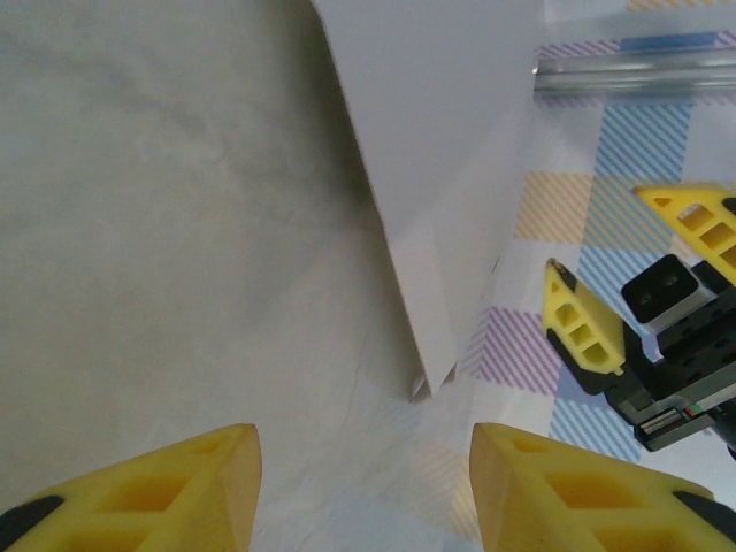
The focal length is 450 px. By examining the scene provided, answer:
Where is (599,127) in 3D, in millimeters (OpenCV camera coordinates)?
(288, -182, 542)

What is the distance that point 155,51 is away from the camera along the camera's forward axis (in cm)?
8.8

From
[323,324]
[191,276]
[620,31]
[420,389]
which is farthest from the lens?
[620,31]

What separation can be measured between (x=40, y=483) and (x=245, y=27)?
106 millimetres

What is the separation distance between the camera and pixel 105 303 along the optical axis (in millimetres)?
87

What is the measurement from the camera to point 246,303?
0.12 metres

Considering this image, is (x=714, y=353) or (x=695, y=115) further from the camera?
(x=695, y=115)

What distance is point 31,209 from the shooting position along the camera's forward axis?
0.240 feet

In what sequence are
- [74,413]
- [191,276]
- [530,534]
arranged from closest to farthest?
[530,534]
[74,413]
[191,276]

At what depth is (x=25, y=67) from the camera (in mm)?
69

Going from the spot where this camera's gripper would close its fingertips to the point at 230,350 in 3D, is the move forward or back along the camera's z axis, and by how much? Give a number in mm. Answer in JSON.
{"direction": "forward", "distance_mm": 29}

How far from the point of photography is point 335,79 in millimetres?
146

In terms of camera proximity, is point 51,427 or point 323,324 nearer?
point 51,427

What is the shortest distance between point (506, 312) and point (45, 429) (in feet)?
1.69

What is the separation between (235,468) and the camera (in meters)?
0.08

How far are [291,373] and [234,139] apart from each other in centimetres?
7.7

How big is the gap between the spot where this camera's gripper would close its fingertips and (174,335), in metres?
0.05

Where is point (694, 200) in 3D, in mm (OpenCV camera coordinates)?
(144, -33, 194)

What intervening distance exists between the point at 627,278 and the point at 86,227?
1.774 feet

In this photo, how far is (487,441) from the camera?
82mm

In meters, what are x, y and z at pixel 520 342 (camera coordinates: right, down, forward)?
(0.186, 0.076, 0.528)

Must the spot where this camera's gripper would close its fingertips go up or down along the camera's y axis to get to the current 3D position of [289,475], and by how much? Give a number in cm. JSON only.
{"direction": "down", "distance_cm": 3.5}

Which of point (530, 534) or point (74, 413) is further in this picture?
point (74, 413)

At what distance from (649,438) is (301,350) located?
177mm

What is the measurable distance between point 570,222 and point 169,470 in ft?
1.80

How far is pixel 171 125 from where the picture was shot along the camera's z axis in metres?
0.09

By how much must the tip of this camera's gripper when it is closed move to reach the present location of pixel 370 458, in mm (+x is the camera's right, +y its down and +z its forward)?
(4, 57, 136)
